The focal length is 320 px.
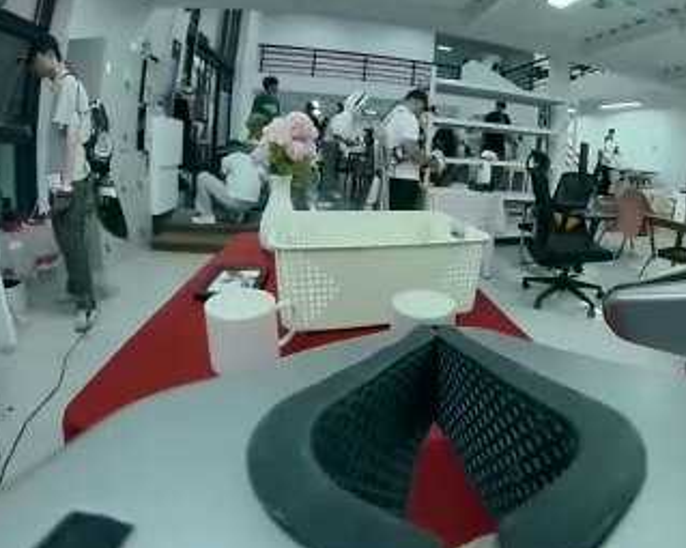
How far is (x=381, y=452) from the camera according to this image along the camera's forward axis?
0.302ft

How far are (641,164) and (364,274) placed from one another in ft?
19.002

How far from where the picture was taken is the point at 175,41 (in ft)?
11.665

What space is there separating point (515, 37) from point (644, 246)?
3.300 meters

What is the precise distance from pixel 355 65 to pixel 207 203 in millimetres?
2891

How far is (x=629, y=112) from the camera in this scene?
3444 mm

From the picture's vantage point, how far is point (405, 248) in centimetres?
48.5

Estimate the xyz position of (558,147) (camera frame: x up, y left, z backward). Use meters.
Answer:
(1.431, -2.579, -3.146)

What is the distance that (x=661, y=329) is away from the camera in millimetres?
104

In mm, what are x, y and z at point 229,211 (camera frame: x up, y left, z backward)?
(623, 1243, -3547)

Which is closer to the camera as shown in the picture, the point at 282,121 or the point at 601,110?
the point at 282,121

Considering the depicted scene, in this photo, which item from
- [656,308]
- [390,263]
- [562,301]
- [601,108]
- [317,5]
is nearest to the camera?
[656,308]

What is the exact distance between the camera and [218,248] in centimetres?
316.8

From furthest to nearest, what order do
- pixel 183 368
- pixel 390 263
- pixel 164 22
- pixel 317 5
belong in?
pixel 164 22 → pixel 317 5 → pixel 390 263 → pixel 183 368

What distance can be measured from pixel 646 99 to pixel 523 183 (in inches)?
126.97

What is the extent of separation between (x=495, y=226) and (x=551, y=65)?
277.1 centimetres

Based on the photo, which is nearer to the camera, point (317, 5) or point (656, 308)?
point (656, 308)

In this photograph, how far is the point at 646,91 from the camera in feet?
9.989

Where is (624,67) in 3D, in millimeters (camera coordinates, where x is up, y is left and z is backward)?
(2745, -3957, -2836)

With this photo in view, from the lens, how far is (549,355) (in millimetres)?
81

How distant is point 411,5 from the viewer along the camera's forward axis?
2.782m

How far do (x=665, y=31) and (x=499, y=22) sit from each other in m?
2.039

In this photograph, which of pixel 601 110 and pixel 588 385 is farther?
pixel 601 110
